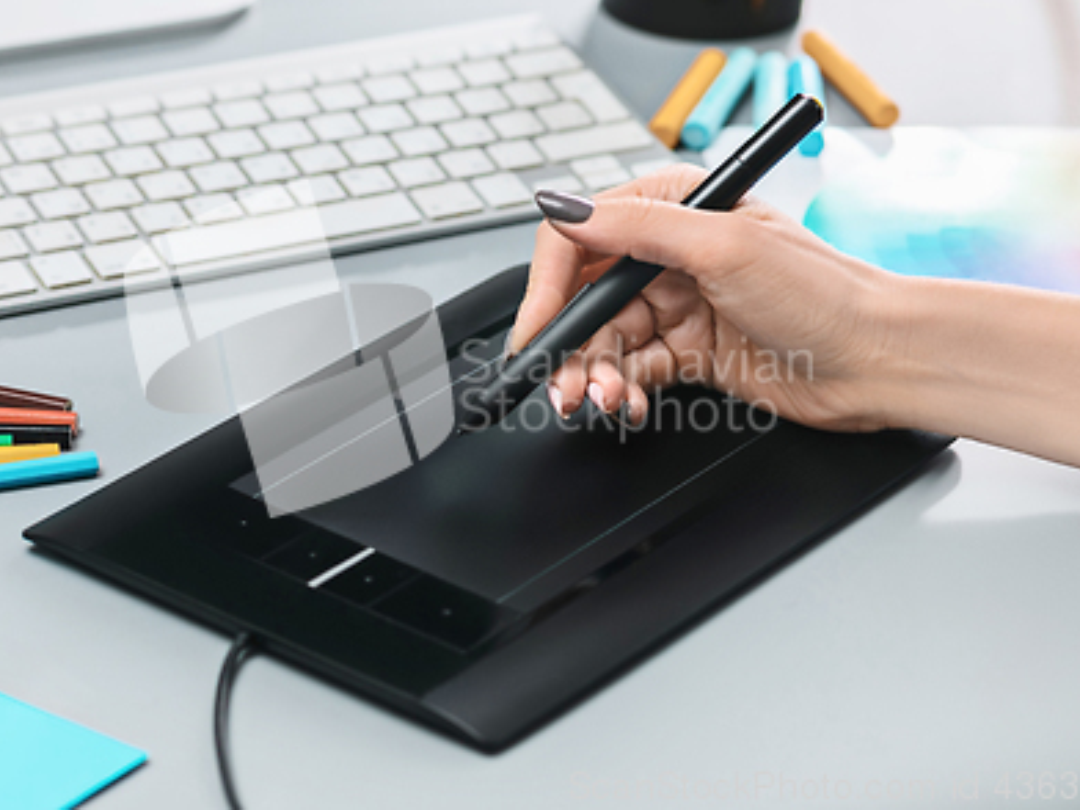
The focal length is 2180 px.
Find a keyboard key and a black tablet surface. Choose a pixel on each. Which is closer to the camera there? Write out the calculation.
Keyboard key: at (287, 230), depth ≈ 72.0 cm
Black tablet surface: at (489, 535), depth ≈ 59.1 cm
Comparison: 59.1 < 72.0
Answer: black tablet surface
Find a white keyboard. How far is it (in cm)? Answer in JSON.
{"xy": [224, 166], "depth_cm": 74.6}
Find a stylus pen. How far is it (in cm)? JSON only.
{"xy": [632, 271], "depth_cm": 64.5}
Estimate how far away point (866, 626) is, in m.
0.575
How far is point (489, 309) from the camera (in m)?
0.688
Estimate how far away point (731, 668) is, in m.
0.563
